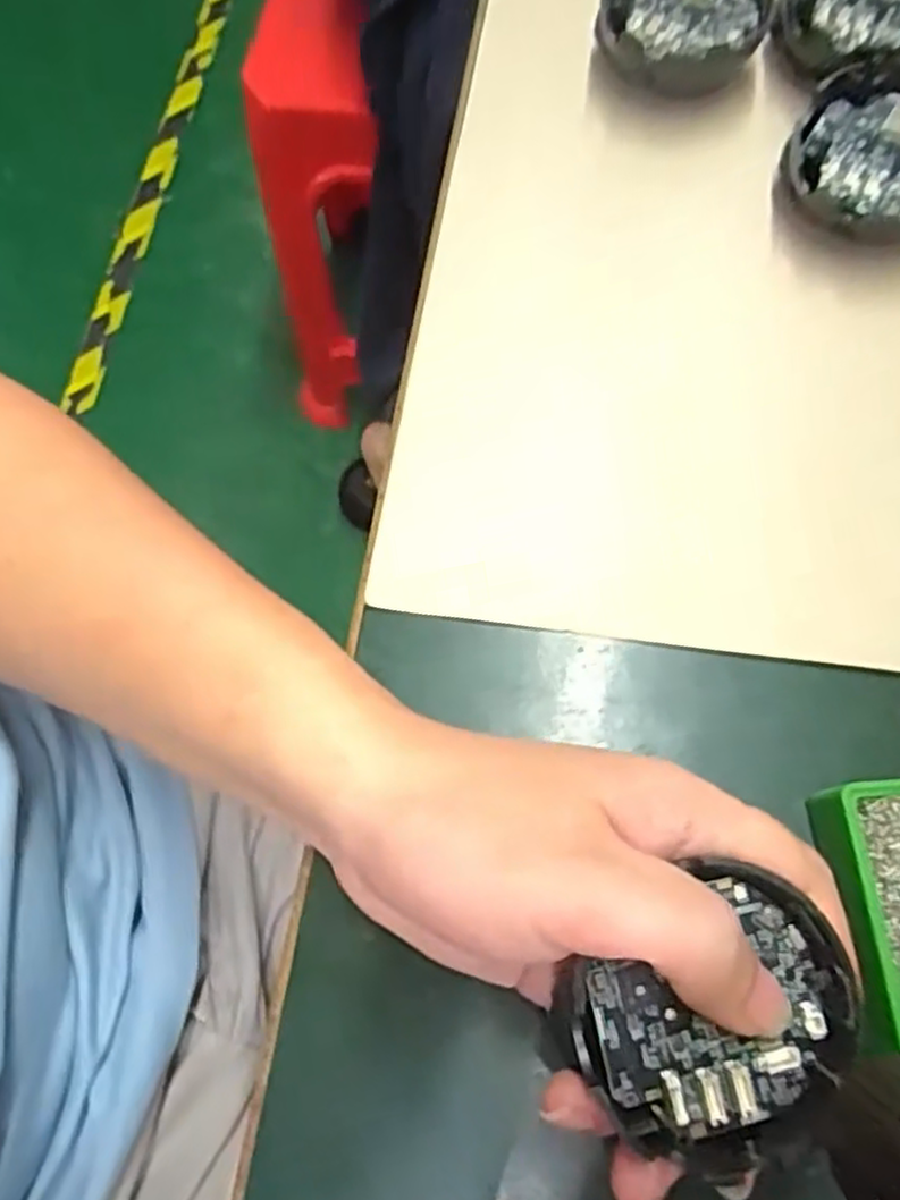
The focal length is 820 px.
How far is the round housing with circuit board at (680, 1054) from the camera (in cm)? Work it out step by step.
Edge pixels: (610, 1118), (834, 929)
Physical size ≈ 7.3 cm
Size in the image = sqrt((834 - 610)^2 + (1118 - 929)^2) = 293 px
Distance = focal length * physical size / size in the image = 820 * 7.3 / 293 = 20.4 cm
